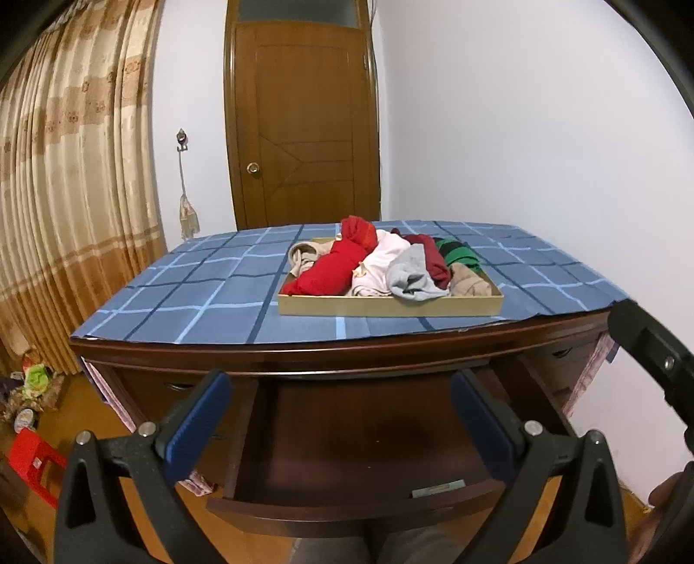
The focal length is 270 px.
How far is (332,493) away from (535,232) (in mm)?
908

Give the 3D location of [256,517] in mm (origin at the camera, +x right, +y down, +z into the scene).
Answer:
(-68, 184, 156)

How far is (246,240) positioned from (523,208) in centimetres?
88.9

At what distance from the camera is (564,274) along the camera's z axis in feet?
1.337

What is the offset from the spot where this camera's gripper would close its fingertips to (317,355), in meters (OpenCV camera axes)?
(-0.023, 0.028, 0.149)

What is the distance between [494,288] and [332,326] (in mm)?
226

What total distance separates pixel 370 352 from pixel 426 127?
4.065 feet

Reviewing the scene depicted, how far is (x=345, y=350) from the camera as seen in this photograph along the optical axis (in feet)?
0.915

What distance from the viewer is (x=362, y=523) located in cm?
16.2

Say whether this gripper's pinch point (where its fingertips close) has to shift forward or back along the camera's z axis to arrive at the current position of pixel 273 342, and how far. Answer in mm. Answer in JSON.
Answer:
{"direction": "forward", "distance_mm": 153}

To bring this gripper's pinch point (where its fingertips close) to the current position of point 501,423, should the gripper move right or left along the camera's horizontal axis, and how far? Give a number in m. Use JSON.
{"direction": "right", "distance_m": 0.051}

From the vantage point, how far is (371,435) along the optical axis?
327 mm

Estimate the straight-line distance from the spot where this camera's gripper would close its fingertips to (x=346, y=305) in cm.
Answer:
18.7

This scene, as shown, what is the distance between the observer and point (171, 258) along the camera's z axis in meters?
0.586

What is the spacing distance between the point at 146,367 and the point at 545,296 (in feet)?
2.050

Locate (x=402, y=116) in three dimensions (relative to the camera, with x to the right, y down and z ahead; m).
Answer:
(0.352, -0.999, 1.186)

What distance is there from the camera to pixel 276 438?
1.062ft

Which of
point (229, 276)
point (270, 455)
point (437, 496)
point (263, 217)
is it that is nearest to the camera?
point (437, 496)

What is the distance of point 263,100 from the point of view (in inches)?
41.53

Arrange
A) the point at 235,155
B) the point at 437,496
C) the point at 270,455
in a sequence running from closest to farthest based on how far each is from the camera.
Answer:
the point at 437,496, the point at 270,455, the point at 235,155

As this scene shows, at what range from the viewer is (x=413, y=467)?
27.6 cm

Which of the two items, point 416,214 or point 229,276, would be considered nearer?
point 229,276

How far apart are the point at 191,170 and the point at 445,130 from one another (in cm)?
124.2

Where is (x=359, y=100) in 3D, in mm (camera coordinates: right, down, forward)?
(120, -1133, 1223)

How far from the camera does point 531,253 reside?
1.688ft

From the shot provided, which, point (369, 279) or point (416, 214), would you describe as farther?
point (416, 214)
